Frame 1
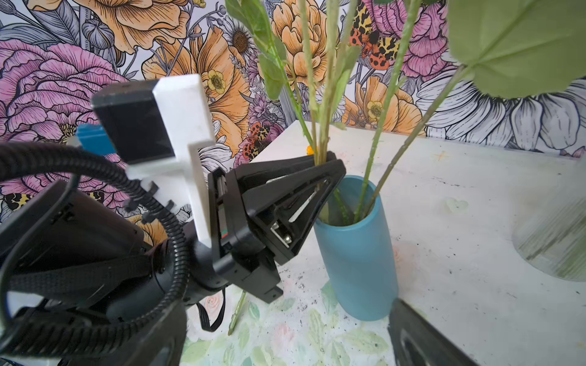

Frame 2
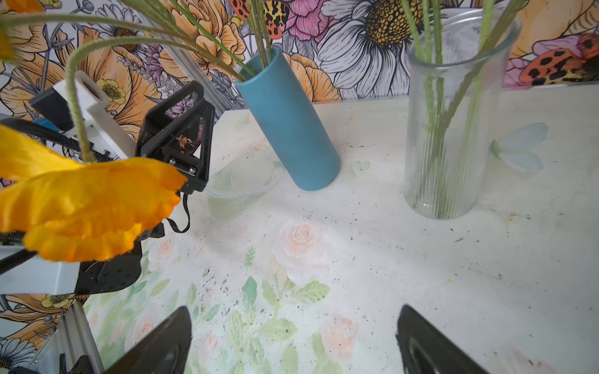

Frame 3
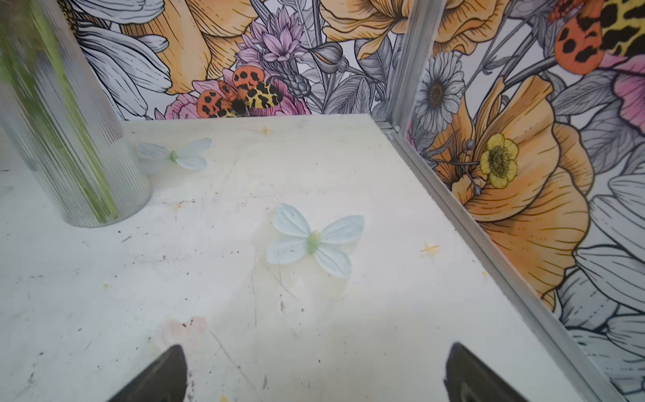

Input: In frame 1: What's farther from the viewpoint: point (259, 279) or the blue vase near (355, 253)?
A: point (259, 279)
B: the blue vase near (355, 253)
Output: B
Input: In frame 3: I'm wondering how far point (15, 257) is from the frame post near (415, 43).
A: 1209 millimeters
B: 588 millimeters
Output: B
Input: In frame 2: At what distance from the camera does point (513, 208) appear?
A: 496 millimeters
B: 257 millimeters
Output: B
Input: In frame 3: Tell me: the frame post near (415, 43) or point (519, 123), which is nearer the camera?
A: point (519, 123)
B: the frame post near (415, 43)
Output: A
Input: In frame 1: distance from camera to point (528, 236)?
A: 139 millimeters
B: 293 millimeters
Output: B
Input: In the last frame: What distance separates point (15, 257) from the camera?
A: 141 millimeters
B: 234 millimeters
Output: B
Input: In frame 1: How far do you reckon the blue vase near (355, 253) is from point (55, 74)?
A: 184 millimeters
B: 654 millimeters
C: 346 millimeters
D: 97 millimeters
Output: B
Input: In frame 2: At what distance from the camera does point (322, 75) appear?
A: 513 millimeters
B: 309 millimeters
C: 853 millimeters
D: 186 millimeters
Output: A
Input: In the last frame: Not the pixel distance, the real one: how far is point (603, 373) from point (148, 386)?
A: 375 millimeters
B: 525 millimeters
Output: A
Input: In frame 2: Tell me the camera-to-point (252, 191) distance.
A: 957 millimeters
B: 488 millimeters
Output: B
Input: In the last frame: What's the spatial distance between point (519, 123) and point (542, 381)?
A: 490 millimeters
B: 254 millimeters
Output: B
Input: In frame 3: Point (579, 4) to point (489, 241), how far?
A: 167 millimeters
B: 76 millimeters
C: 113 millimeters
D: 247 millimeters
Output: D
